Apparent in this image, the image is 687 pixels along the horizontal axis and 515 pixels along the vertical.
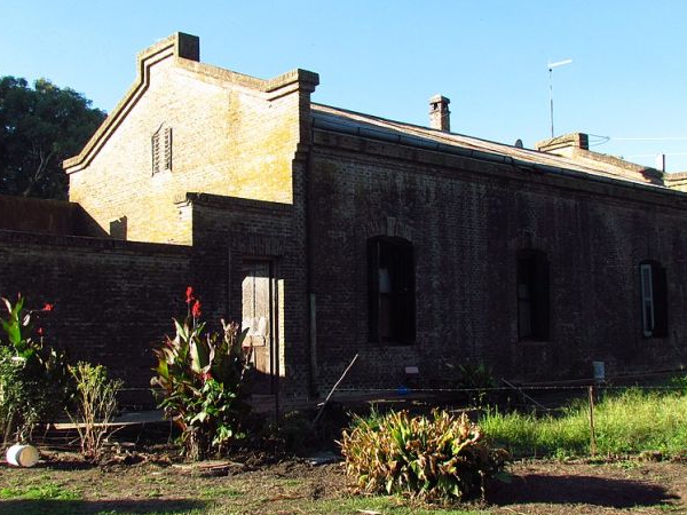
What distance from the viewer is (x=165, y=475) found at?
366 inches

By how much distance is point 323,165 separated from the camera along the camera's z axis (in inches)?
619

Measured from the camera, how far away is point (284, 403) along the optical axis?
13993mm

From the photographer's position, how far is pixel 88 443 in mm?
10416

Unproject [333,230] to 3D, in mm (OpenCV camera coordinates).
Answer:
(-188, -511, 15796)

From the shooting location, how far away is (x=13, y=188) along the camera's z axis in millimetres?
37547

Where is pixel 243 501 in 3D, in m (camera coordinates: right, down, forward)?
(-0.97, 2.35, 7.95)

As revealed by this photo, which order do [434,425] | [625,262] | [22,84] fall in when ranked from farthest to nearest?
[22,84], [625,262], [434,425]

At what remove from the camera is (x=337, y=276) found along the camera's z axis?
15.8m

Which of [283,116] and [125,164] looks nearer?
[283,116]

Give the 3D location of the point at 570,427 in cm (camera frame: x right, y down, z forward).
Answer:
(328, 246, 1204)

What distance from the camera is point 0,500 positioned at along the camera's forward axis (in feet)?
25.7

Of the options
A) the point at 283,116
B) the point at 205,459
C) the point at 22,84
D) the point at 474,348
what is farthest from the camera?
the point at 22,84

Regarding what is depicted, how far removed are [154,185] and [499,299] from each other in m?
8.32

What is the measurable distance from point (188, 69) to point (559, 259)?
391 inches

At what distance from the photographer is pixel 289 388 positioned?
14.7m

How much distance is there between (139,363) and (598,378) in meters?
12.3

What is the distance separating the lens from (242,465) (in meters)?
9.90

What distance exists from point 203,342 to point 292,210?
16.4ft

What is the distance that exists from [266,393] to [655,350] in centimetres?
1294

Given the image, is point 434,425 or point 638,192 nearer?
point 434,425

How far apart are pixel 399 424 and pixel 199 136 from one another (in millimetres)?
10909

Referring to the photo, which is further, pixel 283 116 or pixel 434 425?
pixel 283 116
